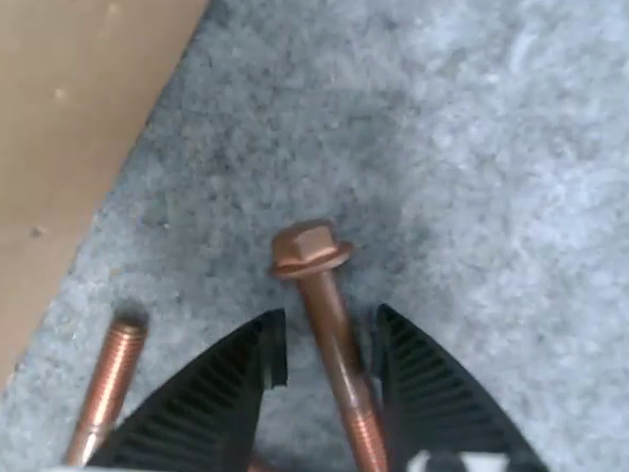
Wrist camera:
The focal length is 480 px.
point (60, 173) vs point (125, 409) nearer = point (60, 173)
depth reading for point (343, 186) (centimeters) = 12.0
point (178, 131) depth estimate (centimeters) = 12.1
